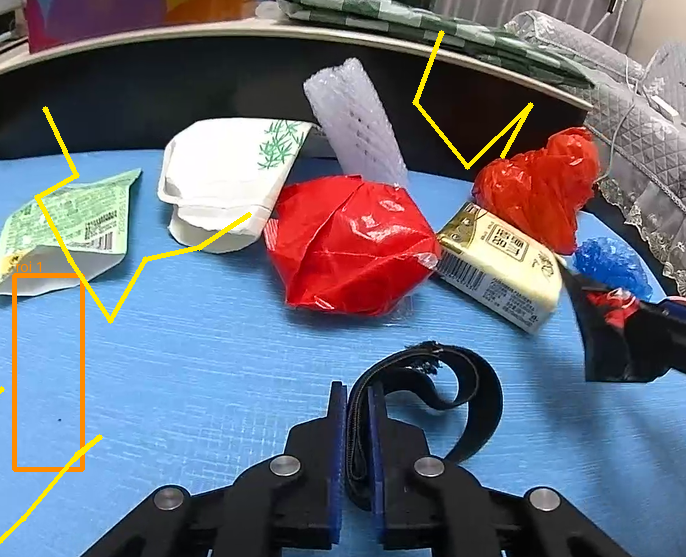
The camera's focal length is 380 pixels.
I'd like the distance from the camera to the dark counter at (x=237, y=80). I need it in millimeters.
Approx. 237 mm.

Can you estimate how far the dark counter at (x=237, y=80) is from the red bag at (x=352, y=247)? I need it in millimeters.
Approx. 171 mm.

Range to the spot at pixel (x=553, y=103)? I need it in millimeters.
Approx. 232 mm.

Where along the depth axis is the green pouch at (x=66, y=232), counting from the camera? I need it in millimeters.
Approx. 167 mm.

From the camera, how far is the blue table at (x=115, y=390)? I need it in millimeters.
Approx. 129 mm.

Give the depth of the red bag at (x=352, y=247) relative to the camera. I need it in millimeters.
Approx. 163 mm.

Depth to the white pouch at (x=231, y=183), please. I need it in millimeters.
Approx. 184 mm.

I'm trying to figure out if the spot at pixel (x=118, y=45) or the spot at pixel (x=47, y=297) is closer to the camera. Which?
The spot at pixel (x=47, y=297).

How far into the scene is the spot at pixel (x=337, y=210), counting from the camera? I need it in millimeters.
Approx. 170 mm.

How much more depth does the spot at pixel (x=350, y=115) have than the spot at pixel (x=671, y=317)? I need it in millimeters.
Approx. 90 mm.

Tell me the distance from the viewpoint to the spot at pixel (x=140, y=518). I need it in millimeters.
Approx. 55 mm.

